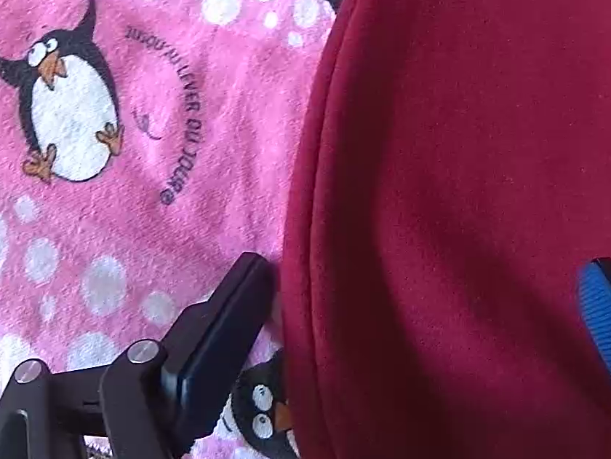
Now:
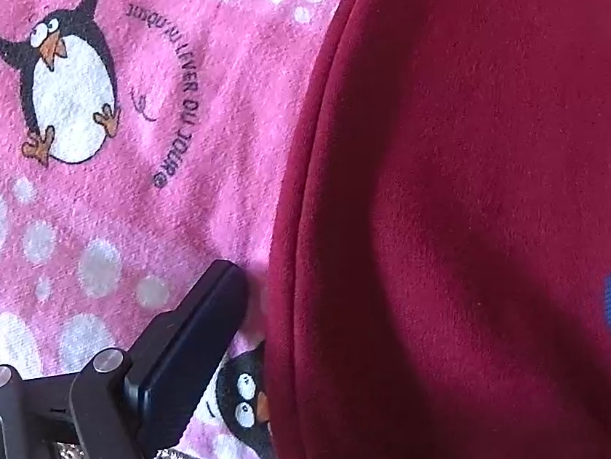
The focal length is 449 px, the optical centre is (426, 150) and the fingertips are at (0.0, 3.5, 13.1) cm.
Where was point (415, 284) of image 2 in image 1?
[419, 283]
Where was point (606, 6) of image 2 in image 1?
[570, 27]
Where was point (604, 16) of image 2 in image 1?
[569, 35]
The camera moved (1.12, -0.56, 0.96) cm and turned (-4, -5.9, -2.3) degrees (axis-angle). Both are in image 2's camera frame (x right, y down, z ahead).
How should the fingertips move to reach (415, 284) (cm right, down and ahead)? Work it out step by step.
Match in image 1: (419, 283)
Lens distortion: small
Corrected for the turn = (419, 283) rotated by (4, 5.9, 2.3) degrees = (460, 250)
Disparity in x = 460 - 415 = 45 px
Pixels from centre = 460 - 426 = 34 px
Depth = (focal length * move right - pixels from centre * move ahead) / disparity = (449 * 1.12 - 34 * 0.96) / 45 = (502.88 - 32.64) / 45 = 470.24 / 45 = 10.4 cm
Right of the camera = (x - centre x) * depth / focal length = (415 - 426) * 10.4 / 449 = -0.3 cm
Down from the camera = (y - centre y) * depth / focal length = (284 - 150) * 10.4 / 449 = 3.1 cm
From the fingertips = (right, down, depth) - fingertips = (-0.3, 3.1, 10.4) - (0.0, 3.5, 13.1) = (-0.3, -0.4, -2.7) cm
If I closed now, would that point be between the fingertips? yes
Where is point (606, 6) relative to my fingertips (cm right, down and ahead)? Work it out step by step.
Match in image 1: (570, 27)
Lens distortion: too large to triangulate
Depth: about 14.9 cm
Right of the camera: about 6.6 cm
Down from the camera: about -5.2 cm
From the fingertips = (right, down, depth) - fingertips = (6.6, -5.2, 14.9) - (0.0, 3.5, 13.1) = (6.6, -8.7, 1.8) cm
If I closed now, would that point be between the fingertips? no
